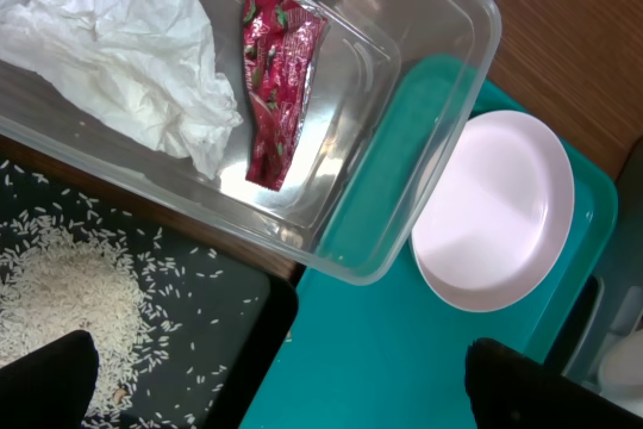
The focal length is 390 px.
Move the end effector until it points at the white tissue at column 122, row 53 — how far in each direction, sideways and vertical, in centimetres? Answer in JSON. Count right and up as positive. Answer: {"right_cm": -9.7, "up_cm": 5.8}
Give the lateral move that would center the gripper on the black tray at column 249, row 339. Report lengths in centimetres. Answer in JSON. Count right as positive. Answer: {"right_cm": -2.8}
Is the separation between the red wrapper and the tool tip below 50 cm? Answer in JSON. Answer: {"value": true}
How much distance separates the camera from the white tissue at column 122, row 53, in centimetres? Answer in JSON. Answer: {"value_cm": 23.2}
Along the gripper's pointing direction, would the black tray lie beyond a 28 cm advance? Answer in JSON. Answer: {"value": false}
